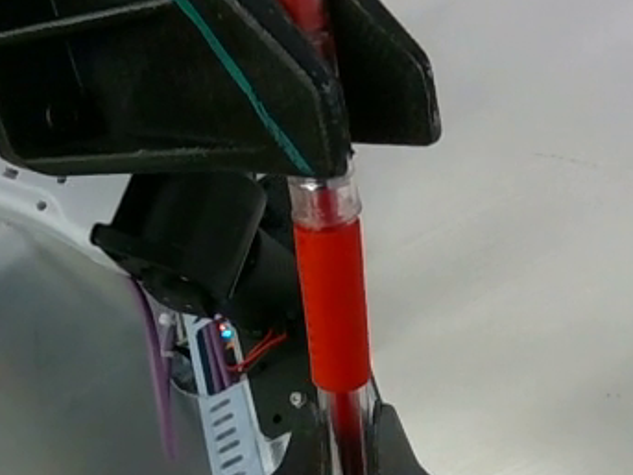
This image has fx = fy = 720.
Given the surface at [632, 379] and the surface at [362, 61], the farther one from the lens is the surface at [632, 379].
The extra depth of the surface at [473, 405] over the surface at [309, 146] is 314 millimetres.
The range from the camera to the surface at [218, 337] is 527 millimetres.
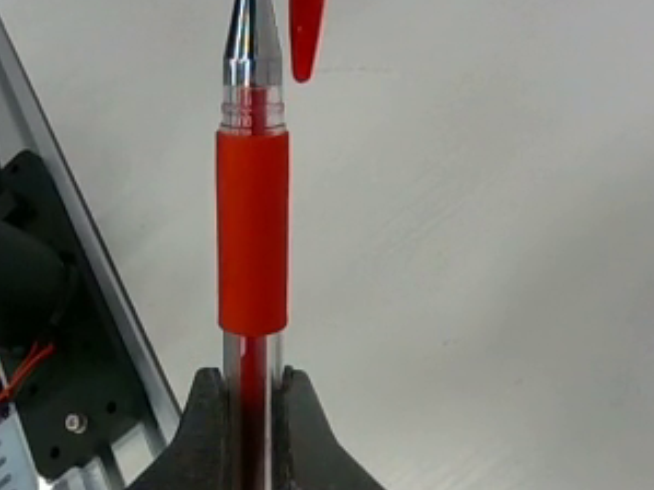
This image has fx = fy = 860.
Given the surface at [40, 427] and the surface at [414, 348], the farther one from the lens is the surface at [40, 427].
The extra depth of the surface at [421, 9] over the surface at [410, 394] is 67 millimetres.
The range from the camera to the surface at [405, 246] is 385 millimetres.
